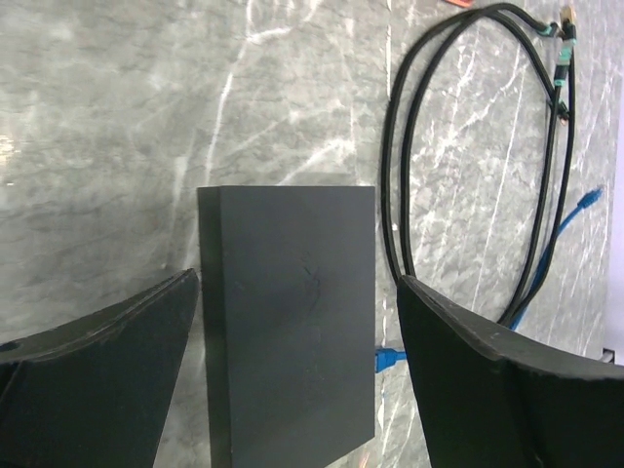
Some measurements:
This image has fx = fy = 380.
**Question:** I need the actual distance from the surface at (321, 123) to the switch port at pixel (292, 322), not the on-screen one.
**Answer:** 117 mm

**Question:** which is deeper the switch port at pixel (292, 322) or the surface at (25, 128)
**Answer:** The switch port at pixel (292, 322)

**Question:** quick check: the surface at (77, 417) or the surface at (470, 33) closer to cam?
**Answer:** The surface at (77, 417)

**Question:** Order the surface at (132, 312) and the surface at (570, 52) by distance to the camera: which is closest?
**Answer:** The surface at (132, 312)

**Question:** Depth to the surface at (321, 123), please.
**Answer:** 227 mm

